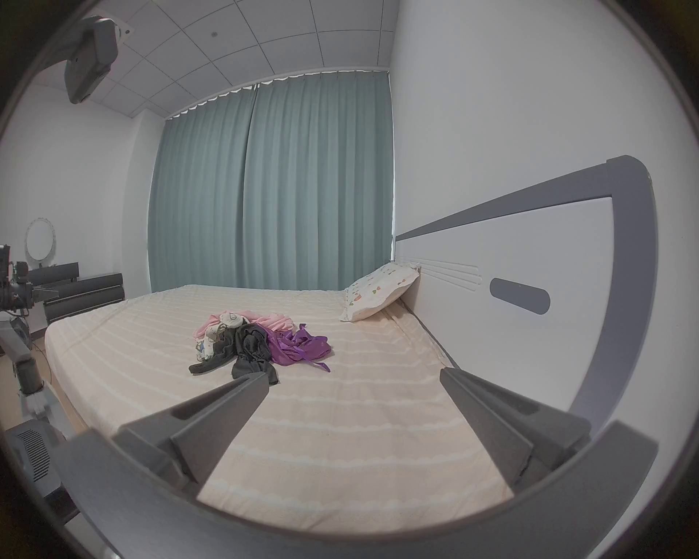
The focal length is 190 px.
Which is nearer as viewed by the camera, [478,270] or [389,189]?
[478,270]

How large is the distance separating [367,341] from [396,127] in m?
1.811

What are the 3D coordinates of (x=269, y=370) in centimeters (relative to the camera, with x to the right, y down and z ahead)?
(-21.6, 24.5, 46.1)

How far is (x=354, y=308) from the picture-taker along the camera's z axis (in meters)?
0.910

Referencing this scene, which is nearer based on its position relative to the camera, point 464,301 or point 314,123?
point 464,301

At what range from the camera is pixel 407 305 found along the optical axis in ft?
3.275

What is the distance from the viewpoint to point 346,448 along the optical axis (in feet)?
0.857

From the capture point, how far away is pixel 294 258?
6.101 ft

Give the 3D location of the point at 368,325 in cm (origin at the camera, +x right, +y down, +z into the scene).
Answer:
(8.8, 20.5, 82.5)

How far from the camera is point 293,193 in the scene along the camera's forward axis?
69.16 inches

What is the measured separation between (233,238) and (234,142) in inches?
45.80

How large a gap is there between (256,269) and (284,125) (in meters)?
1.628

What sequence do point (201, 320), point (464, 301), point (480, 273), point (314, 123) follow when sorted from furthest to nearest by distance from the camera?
point (314, 123) > point (201, 320) > point (464, 301) > point (480, 273)

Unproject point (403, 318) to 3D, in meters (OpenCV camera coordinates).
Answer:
(0.257, 0.185, 0.866)

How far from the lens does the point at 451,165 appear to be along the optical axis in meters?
0.532

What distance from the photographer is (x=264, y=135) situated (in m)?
1.665

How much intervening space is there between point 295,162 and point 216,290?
4.762ft

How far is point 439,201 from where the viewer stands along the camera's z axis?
2.126 feet

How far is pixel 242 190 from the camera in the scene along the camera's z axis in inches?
70.22

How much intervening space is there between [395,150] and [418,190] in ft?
2.979

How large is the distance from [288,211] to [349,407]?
182.2 centimetres

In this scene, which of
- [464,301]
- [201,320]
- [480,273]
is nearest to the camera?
[480,273]

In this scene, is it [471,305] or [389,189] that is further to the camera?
[389,189]
